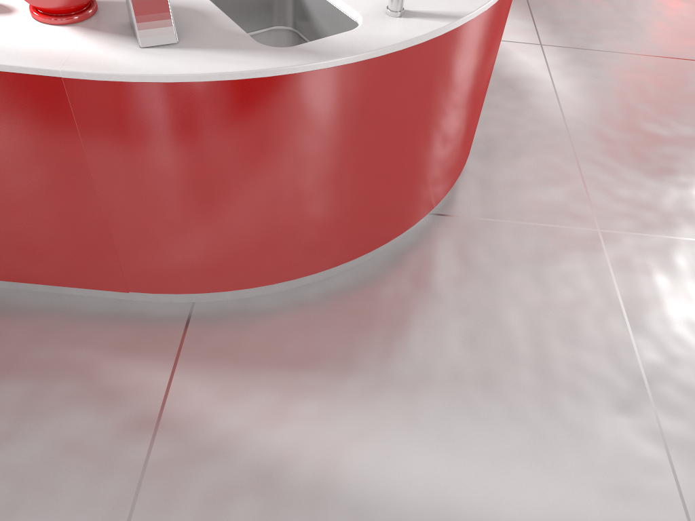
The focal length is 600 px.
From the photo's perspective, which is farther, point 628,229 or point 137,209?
point 628,229

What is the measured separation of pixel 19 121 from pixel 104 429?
2.82 feet

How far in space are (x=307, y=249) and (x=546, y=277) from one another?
3.01ft

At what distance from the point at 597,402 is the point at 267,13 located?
5.21ft

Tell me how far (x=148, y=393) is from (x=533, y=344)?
1241 millimetres

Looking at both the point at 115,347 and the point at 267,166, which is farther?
the point at 115,347

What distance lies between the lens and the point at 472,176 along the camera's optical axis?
2584 mm

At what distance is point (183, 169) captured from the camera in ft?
5.12

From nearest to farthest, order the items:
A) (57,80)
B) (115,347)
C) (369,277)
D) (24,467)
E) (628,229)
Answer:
(57,80), (24,467), (115,347), (369,277), (628,229)

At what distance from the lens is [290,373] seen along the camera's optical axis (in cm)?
187

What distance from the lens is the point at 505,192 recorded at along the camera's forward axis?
2.53 metres

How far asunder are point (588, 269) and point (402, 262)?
706 mm

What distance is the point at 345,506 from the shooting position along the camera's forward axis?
1611mm

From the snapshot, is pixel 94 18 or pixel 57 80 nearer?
pixel 57 80

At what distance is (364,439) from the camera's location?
1.74 meters

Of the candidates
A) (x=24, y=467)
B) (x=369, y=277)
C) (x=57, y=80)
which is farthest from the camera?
(x=369, y=277)

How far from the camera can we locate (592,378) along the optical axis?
1.94m

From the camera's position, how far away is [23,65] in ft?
4.39

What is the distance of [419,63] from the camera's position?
1626 mm

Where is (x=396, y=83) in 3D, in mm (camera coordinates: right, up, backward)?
(130, 475, -1619)

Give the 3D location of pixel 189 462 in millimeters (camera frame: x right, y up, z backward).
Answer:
(-437, -557, -1660)

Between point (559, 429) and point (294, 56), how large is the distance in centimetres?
131

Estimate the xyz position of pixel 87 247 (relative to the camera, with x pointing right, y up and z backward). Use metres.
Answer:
(-0.76, 0.04, -1.77)
